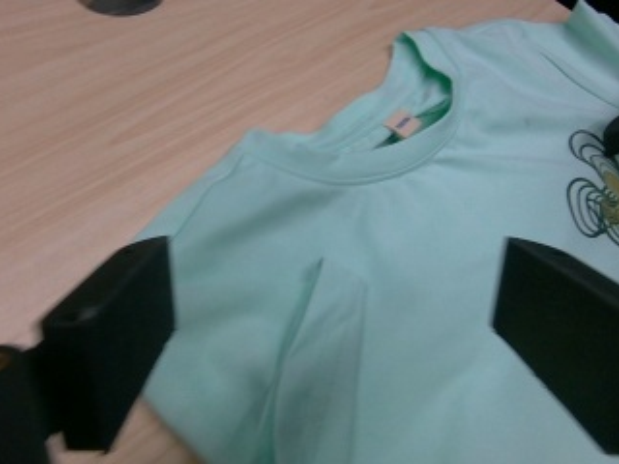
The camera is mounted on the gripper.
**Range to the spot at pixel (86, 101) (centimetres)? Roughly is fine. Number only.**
19

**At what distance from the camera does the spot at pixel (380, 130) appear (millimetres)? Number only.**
210

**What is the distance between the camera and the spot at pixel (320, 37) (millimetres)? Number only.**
238

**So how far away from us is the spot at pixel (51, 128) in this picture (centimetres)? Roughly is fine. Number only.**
18

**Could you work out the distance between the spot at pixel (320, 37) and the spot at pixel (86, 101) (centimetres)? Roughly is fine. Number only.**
13

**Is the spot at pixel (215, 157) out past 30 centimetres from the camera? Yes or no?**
no

